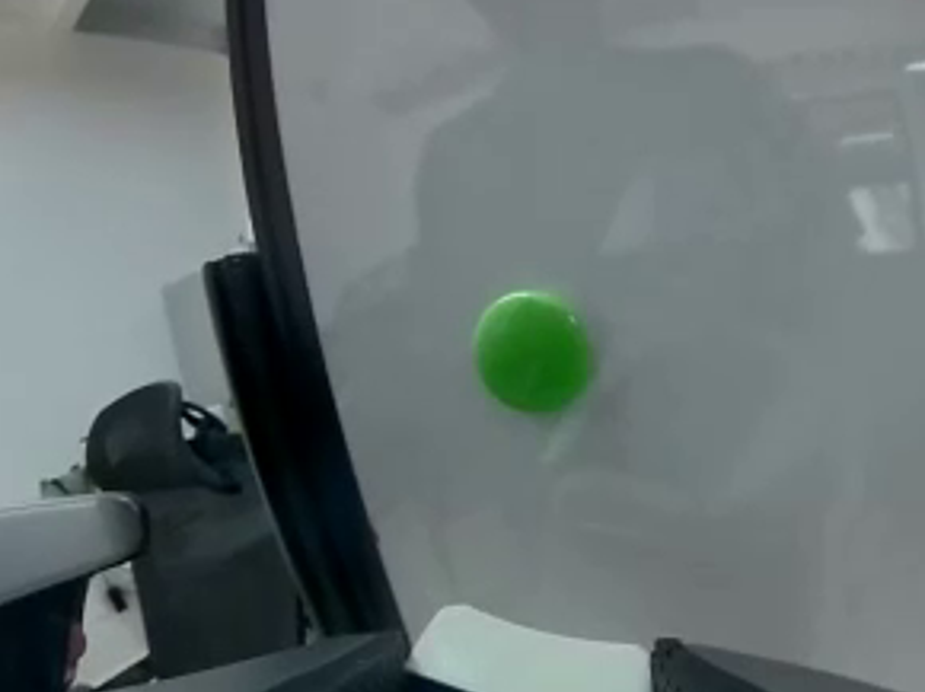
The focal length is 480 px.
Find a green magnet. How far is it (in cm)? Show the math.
Pixel: (534, 355)
Edges: (534, 291), (534, 412)
Apparent span = 412 − 291 = 121 px
Physical span ≈ 3.5 cm
Distance = focal length × physical span / apparent span = 480 × 3.5 / 121 = 13.9 cm
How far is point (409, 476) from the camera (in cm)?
17.2
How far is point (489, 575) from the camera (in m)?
0.17
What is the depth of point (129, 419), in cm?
72.6
